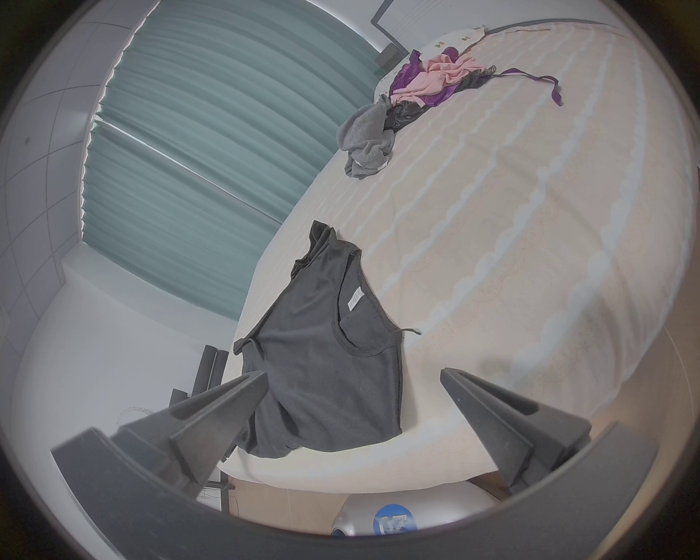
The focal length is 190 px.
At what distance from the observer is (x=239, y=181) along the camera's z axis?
1376 mm

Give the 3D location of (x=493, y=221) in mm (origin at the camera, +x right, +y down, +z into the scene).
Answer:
(135, -55, 146)

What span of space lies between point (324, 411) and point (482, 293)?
20.9 centimetres

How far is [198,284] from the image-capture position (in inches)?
76.00

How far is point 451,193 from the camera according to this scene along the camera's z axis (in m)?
0.202

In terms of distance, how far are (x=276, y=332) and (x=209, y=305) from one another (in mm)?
2457

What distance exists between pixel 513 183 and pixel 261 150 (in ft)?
5.628

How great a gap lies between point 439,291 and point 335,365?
15.1 cm

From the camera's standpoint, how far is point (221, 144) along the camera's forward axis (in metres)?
1.139

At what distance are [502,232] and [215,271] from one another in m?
2.421

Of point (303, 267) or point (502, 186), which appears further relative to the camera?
point (303, 267)

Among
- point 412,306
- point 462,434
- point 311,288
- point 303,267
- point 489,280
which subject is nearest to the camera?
point 462,434

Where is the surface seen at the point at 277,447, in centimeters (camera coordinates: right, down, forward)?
(-11.6, 26.7, 23.0)

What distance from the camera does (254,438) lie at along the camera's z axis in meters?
0.301

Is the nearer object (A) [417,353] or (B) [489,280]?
(B) [489,280]

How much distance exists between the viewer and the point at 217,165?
4.059ft

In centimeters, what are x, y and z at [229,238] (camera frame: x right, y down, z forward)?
(-121.4, -41.8, 168.9)

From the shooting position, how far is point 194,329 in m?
1.925

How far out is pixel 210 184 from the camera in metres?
1.316

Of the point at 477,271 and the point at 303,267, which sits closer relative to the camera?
the point at 477,271

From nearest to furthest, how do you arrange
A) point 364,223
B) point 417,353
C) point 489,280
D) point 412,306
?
point 489,280 < point 417,353 < point 412,306 < point 364,223

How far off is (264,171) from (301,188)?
0.354 metres

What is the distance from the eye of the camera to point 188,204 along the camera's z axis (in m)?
1.358
